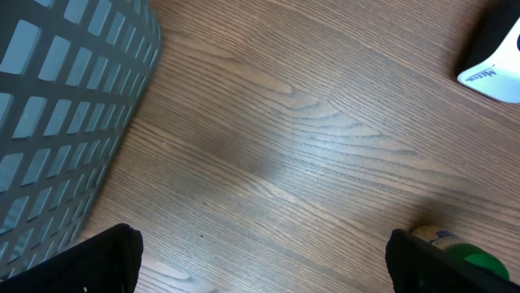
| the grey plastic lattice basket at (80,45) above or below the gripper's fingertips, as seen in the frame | above |
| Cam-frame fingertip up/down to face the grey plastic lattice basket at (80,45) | up |
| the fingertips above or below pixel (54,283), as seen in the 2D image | above |
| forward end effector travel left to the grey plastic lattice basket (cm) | 10.6 |
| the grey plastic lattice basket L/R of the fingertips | left |
